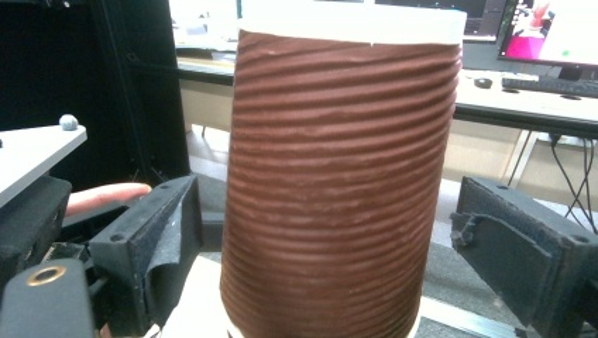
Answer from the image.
Query: Which has the lower depth value, the top cup at (339,183) or the point at (452,258)?
Result: the top cup at (339,183)
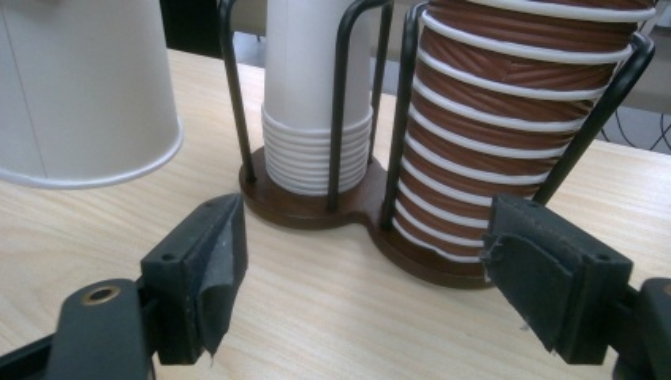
Query: Which has the lower depth value, the point at (621,51) or the point at (41,307)?
Result: the point at (621,51)
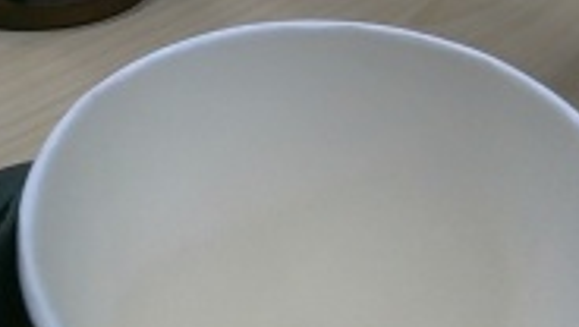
Query: Which has the lower depth value, the cup at (338,290) or the point at (58,234)?
Result: the point at (58,234)
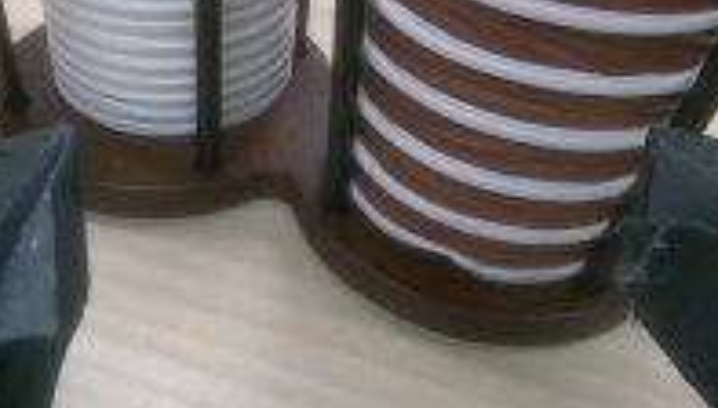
Query: Which has the lower depth value, the point at (694,176) or the point at (395,122)?
Result: the point at (694,176)
